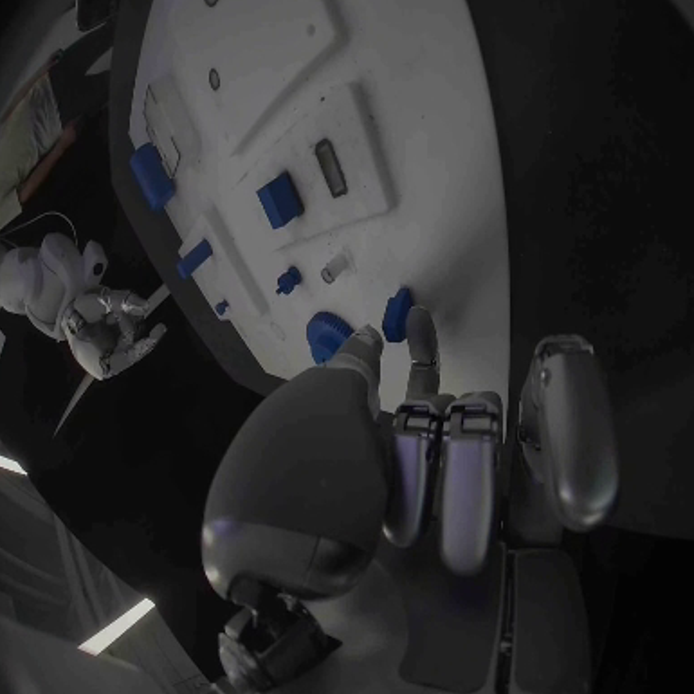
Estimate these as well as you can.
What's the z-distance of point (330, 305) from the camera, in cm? 19 cm
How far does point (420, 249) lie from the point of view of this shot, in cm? 12 cm
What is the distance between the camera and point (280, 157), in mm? 125 mm
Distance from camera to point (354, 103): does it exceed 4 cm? yes
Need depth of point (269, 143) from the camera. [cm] 13 cm
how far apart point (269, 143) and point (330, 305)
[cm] 10 cm
